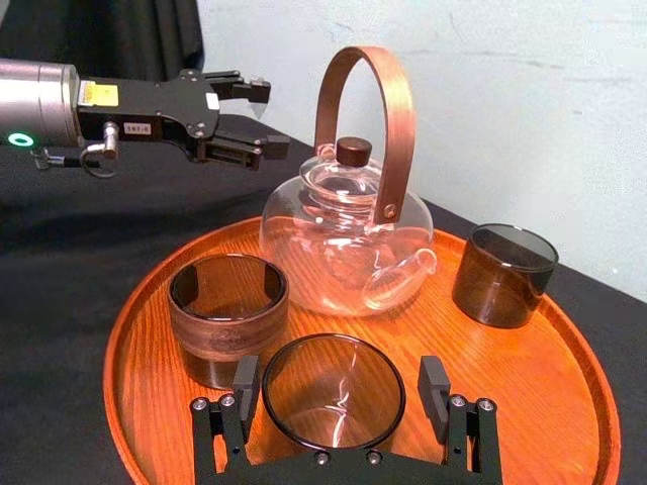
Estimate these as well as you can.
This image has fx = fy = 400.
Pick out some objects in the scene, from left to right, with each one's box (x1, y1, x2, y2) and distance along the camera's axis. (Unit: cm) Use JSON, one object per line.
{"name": "orange wooden tray", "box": [103, 218, 621, 485], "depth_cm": 24.3}
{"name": "brown glass cup", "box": [169, 254, 288, 389], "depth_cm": 28.3}
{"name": "clear glass teapot", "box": [260, 47, 436, 316], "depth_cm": 27.8}
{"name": "brown glass cup", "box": [453, 223, 558, 328], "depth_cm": 29.0}

